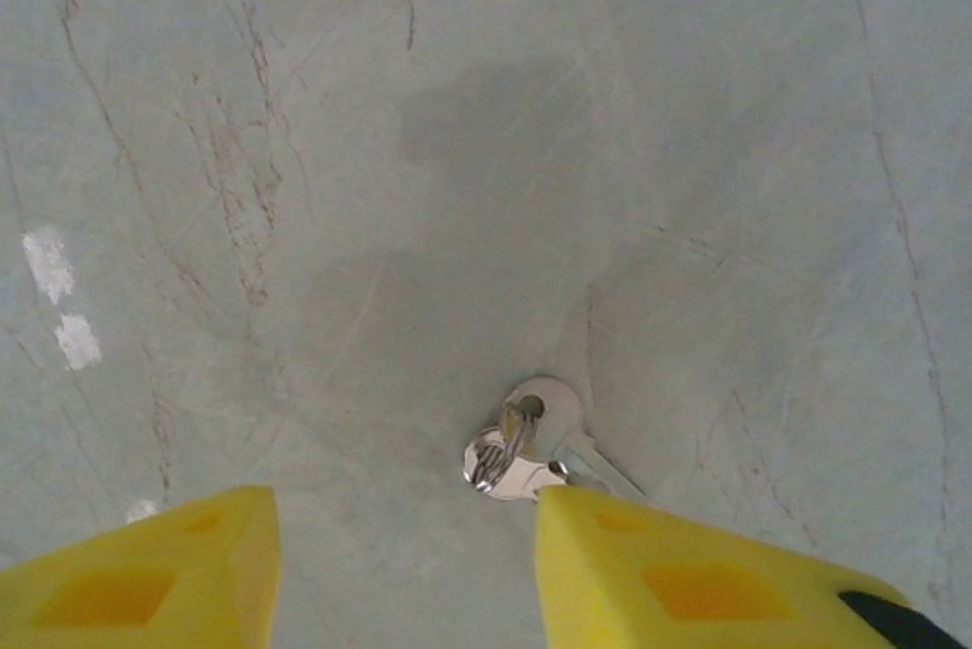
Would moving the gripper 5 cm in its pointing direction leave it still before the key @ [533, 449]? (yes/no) No.
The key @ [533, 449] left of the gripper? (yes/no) No.
